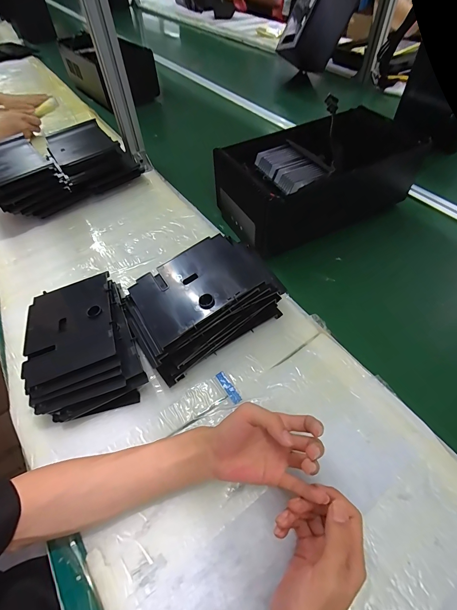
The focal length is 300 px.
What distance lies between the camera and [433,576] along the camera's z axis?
0.960ft

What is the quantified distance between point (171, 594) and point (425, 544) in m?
0.26

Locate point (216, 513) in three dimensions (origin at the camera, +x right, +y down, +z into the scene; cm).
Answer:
(-1.3, 23.1, 33.4)

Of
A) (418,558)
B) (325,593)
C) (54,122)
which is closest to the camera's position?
(325,593)

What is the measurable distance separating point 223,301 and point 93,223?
1.331 ft

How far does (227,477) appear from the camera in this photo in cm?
32.5

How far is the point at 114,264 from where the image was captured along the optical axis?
561mm

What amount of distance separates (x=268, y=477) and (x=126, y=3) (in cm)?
274.4

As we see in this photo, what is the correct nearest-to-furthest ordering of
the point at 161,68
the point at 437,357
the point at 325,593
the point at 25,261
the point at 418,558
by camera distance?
1. the point at 325,593
2. the point at 418,558
3. the point at 25,261
4. the point at 437,357
5. the point at 161,68

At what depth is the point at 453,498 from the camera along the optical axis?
327 millimetres

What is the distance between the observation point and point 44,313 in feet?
1.48

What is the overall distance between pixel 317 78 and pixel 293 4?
9.77 inches

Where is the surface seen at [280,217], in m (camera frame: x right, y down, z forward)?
(0.086, -0.144, 0.496)

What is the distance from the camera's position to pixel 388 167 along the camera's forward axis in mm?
527

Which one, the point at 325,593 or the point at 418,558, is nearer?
the point at 325,593

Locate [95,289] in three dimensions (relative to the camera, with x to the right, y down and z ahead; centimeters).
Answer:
(-20.4, -2.3, 46.2)

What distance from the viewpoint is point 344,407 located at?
38.9 centimetres

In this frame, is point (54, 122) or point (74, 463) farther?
point (54, 122)

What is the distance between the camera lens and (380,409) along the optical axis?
0.39m

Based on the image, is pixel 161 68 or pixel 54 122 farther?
pixel 161 68

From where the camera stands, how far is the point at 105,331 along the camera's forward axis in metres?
0.41

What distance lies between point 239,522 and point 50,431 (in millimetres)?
267

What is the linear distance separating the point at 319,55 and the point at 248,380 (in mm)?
1149
